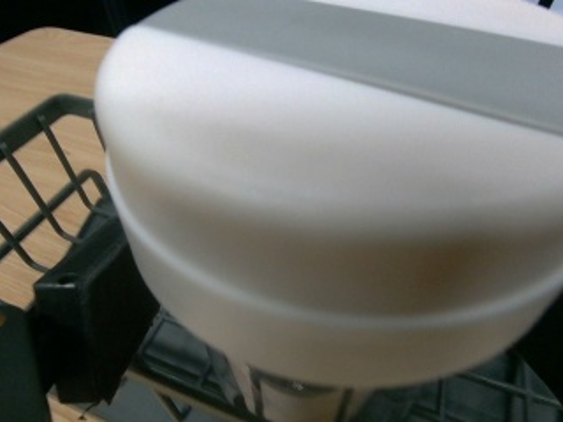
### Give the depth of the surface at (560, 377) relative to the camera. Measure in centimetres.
About 6.9cm.

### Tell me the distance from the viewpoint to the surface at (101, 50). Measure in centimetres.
About 43.5cm.

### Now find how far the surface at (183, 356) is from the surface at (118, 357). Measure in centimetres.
About 10.3cm.

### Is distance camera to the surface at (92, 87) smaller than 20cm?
No.

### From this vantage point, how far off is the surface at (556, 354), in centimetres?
About 7.0cm.

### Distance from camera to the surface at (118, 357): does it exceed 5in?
No.

